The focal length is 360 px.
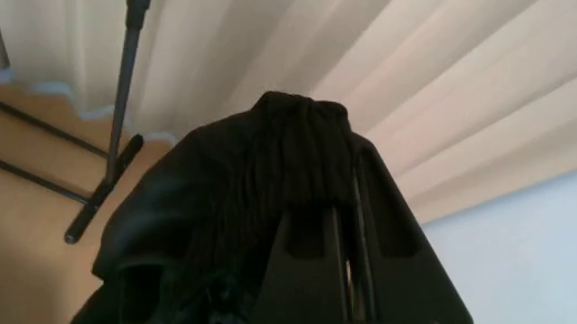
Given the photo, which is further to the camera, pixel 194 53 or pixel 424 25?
pixel 194 53

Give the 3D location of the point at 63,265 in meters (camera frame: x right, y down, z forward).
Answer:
(-0.631, 0.291, 1.058)

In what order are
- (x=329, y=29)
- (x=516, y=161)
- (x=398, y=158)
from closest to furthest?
(x=329, y=29), (x=516, y=161), (x=398, y=158)

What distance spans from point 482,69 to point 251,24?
1.602 feet

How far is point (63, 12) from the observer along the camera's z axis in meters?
0.987

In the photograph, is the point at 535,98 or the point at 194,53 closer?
the point at 535,98

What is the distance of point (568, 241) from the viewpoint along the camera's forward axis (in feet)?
2.510

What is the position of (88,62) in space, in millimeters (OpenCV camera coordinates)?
(-558, -282, 1051)

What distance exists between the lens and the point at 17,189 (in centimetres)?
108.3

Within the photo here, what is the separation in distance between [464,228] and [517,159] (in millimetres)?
275

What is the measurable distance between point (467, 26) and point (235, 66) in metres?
0.531

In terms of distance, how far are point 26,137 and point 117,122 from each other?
48.6 cm

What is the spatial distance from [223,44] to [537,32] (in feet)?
2.208

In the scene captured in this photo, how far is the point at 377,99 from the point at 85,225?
35.80 inches

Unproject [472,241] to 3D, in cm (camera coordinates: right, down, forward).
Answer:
(52.4, 22.7, 100.0)

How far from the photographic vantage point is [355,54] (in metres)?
0.746

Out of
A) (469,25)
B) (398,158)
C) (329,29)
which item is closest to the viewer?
(469,25)

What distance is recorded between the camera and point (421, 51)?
2.318 ft

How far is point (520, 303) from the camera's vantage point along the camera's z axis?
0.797 metres

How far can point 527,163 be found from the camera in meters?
0.859

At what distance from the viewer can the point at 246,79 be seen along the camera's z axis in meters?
0.926

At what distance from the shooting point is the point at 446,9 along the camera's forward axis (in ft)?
2.018

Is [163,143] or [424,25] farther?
[163,143]
